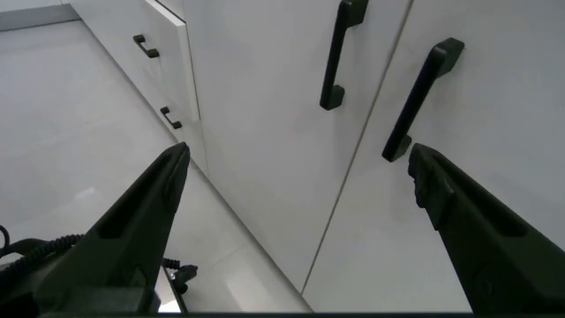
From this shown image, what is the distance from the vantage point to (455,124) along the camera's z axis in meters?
0.199

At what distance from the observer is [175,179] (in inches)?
4.19

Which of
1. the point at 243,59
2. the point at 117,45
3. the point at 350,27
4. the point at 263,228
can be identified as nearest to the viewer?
the point at 350,27

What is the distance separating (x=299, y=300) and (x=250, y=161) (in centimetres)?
38.4

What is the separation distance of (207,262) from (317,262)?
386 millimetres

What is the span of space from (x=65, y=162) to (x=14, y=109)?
39.5cm

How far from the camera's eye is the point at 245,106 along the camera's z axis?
44.9cm

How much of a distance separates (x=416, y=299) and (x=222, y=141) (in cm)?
44.5

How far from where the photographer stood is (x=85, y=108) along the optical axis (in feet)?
3.576

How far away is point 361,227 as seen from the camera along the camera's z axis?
337 millimetres

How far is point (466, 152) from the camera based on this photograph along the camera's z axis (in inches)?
7.88

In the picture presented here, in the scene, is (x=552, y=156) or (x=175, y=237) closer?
(x=552, y=156)

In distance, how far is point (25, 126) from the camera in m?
1.029

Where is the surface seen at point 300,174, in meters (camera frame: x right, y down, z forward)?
(0.030, 0.020, 0.400)

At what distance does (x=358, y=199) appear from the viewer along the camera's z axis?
0.320m

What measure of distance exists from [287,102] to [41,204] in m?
0.883

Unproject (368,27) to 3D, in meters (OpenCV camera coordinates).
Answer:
(0.070, -0.104, 0.222)

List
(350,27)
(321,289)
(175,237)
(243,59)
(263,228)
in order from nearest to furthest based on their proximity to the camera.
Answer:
(350,27) → (243,59) → (321,289) → (263,228) → (175,237)

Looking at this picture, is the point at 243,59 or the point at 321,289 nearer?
the point at 243,59

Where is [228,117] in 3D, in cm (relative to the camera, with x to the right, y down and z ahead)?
(-9.2, -7.7, 52.3)

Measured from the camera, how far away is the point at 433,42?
7.40 inches

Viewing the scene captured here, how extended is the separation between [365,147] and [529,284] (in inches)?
8.83

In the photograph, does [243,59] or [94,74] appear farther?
[94,74]
